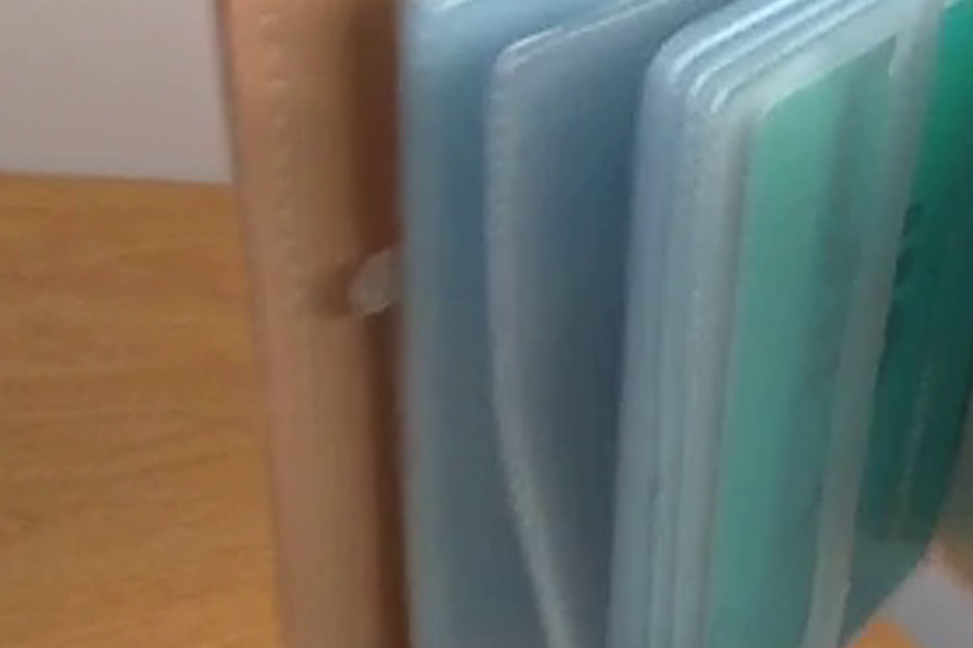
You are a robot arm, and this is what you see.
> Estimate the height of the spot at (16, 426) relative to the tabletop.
about 0.0 inches
